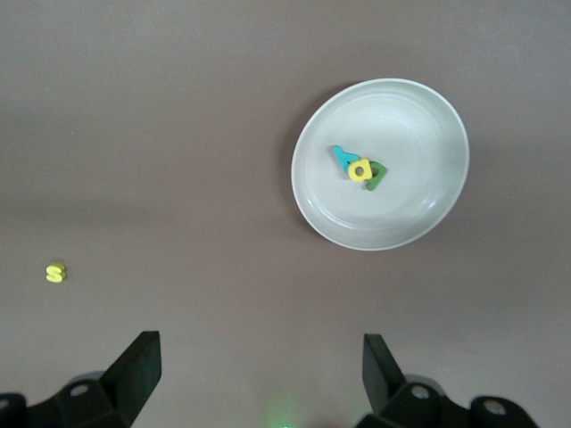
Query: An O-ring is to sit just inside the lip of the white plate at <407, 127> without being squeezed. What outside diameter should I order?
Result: about 19 cm
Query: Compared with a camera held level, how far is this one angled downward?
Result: about 66°
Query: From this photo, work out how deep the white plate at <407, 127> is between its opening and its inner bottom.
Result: about 2 cm
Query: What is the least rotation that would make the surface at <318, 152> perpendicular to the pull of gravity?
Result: about 10°
